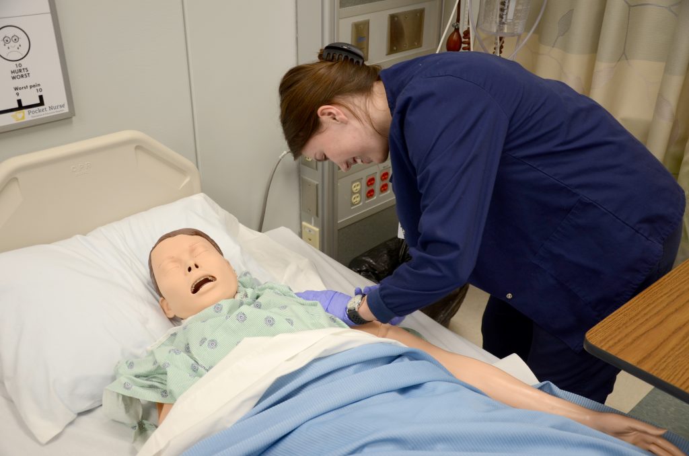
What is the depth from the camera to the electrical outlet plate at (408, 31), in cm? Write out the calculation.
Edge pixels: (405, 10), (405, 51)
Real size across the line of sight ≈ 16.5 cm
Size in the image = 51 − 10 = 41 px
Focal length ≈ 620 px
Depth = focal length × real size / size in the image = 620 × 16.5 / 41 = 249.5 cm
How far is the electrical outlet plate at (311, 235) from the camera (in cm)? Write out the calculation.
Edge pixels: (302, 222), (319, 249)
Real size across the line of sight ≈ 14.0 cm
Size in the image = √((319 − 302)² + (249 − 222)²) = 32 px
Depth = focal length × real size / size in the image = 620 × 14.0 / 32 = 271.2 cm
